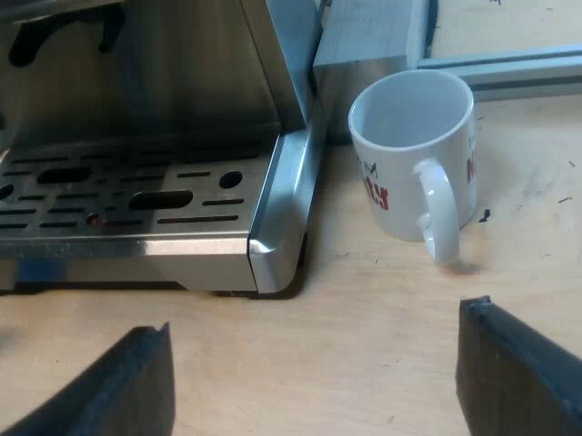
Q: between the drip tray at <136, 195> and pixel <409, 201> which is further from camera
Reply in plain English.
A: the drip tray at <136, 195>
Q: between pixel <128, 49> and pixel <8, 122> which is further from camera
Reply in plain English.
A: pixel <8, 122>
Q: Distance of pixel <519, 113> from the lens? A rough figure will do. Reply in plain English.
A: Roughly 47 centimeters from the viewpoint.
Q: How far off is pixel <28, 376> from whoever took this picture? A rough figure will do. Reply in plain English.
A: Approximately 43 centimeters.
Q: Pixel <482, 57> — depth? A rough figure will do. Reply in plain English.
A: Looks like 48 centimeters.
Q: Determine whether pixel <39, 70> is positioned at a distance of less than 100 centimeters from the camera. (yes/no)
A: yes
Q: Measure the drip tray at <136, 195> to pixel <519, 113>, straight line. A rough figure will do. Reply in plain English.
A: Looks like 32 centimeters.
